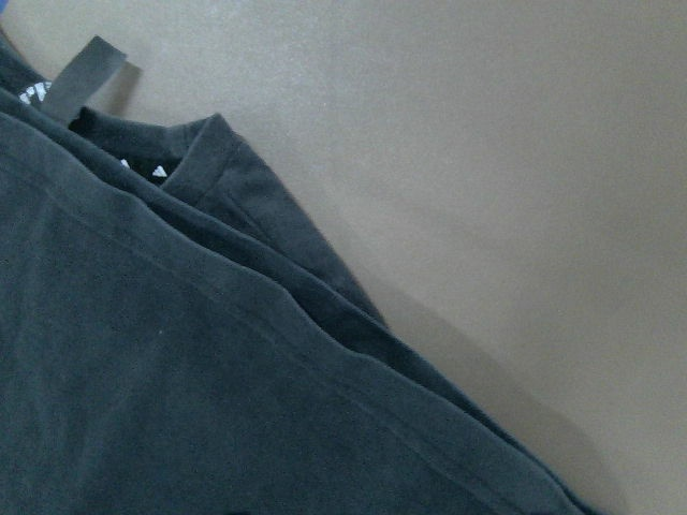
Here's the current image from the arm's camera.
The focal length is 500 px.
Relative to the camera, is the surface at column 443, row 312 farther off than the surface at column 53, row 343? Yes or no?
=> no
How much distance lies between the surface at column 164, row 500 and the surface at column 455, row 73, point to point?
=> ~19.9 cm
How far is the surface at column 164, row 500 from where the picture was taken?
=> ~19.2 cm
